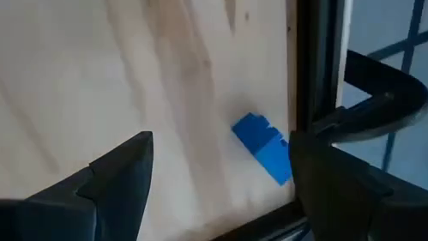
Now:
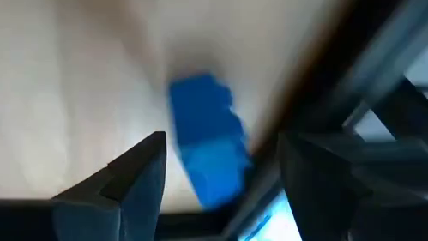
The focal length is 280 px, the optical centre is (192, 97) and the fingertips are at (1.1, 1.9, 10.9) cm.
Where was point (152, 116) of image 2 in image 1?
[232, 151]
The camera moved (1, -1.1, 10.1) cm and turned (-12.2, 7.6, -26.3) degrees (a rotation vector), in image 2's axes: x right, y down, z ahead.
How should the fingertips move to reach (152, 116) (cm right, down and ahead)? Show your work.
In image 1: (232, 151)
Lens distortion: small
Without the rotation = (232, 151) rotated by (12.2, -7.6, 26.3) degrees = (181, 96)
Disparity in x = 181 − 152 = 29 px
Pixels from centre = 181 − 192 = -11 px
Depth = (focal length × move right − pixels from centre × move ahead) ÷ disparity = (280 × 1 − (-11) × 10.1) ÷ 29 = (280 − (-111.1)) ÷ 29 = 391.1 ÷ 29 = 13.5 cm
Right of the camera = (x − centre x) × depth ÷ focal length = (152 − 192) × 13.5 ÷ 280 = -1.9 cm
Down from the camera = (y − centre y) × depth ÷ focal length = (116 − 97) × 13.5 ÷ 280 = 0.9 cm
Offset = (right, down, depth) − fingertips = (-1.9, 0.9, 13.5) − (1.1, 1.9, 10.9) = (-3.0, -1.0, 2.6) cm
Between the fingers? no
